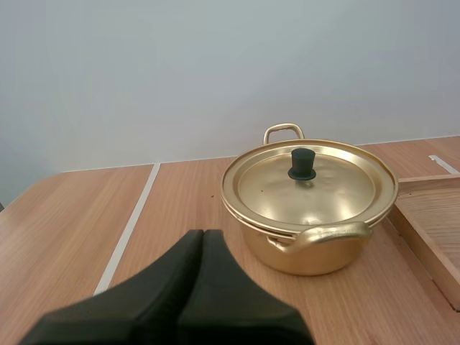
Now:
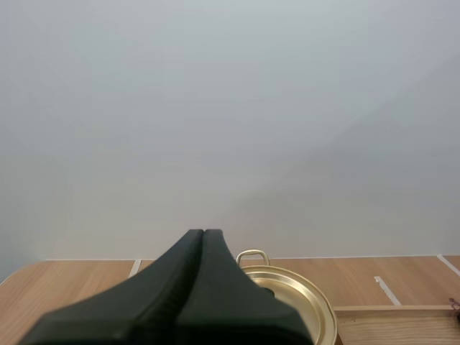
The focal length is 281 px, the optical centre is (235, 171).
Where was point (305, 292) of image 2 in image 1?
[352, 158]
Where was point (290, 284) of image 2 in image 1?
[332, 154]
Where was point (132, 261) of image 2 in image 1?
[151, 166]
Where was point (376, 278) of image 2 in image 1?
[431, 157]
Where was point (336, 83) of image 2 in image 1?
out of view
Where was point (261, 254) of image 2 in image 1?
[294, 128]
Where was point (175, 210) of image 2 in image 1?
[189, 100]
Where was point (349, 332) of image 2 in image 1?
[405, 203]
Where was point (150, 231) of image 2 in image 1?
[165, 128]
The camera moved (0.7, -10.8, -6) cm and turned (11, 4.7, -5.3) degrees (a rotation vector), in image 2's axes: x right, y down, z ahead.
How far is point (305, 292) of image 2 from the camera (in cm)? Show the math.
Match in image 1: (352, 158)
Lens distortion: small
Without the rotation = (352, 158) rotated by (-11, -4.7, 5.3) degrees = (325, 221)
Parallax in y = 221 - 292 = -71 px
Pixels from centre = 221 - 171 = 50 px
Depth = (focal length * move down - pixels from centre * move ahead) / parallax = (281 * (-10.8) - 50 * (-6)) / (-71) = (-3034.8 - (-300)) / (-71) = -2734.8 / (-71) = 38.5 cm
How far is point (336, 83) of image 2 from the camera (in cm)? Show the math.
Match in image 1: out of view, so can't triangulate
Depth ~ 44.5 cm
